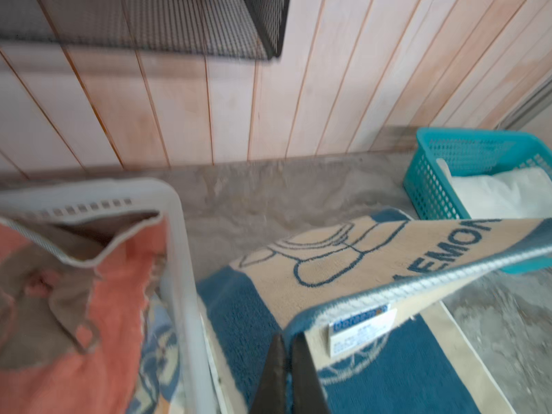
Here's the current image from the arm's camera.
Q1. Give me the depth of the white basket at <175, 229>.
A) 35 inches
B) 15 inches
C) 10 inches
D) 23 inches
A1. C

Q2. Which is farther away in this picture, point <261, 241> or point <279, 143>?
A) point <279, 143>
B) point <261, 241>
A2. A

Q3. Is point <115, 81> in excess of 30 inches from the lens?
A) Yes
B) No
A3. B

Q4. how much further back is point <527, 71> compared to point <66, 125>
A) 6 inches
B) 3 inches
A4. A

Q5. Say the depth of point <451, 118>.
A) 21 inches
B) 33 inches
A5. A

